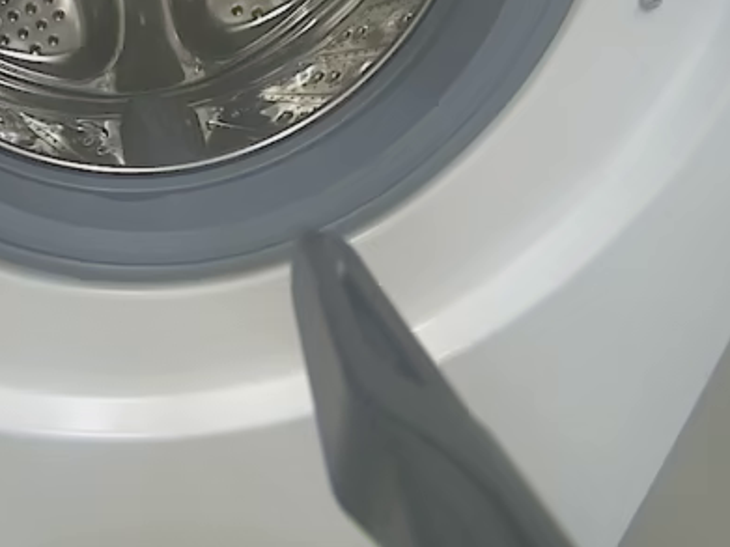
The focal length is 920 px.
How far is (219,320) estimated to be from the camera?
16.52 inches

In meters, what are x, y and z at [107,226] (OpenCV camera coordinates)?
(-0.106, -0.017, 0.376)

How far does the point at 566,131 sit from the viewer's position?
408 millimetres

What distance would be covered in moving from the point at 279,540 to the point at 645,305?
0.210m

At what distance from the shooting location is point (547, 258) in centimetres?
43.3

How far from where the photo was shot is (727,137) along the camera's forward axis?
0.412 m

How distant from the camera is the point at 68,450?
0.417 metres

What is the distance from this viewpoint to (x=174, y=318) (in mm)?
411

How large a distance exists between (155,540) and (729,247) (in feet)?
0.974

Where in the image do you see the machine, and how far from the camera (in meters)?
[111, 271], 0.382 meters

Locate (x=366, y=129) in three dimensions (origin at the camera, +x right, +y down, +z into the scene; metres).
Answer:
(0.000, -0.059, 0.397)

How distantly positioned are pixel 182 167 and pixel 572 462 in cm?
25.6

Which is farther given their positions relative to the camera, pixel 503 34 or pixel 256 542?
pixel 256 542

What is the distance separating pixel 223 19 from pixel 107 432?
0.333 meters

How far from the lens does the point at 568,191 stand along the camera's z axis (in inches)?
16.68

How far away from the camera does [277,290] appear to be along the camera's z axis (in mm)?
419
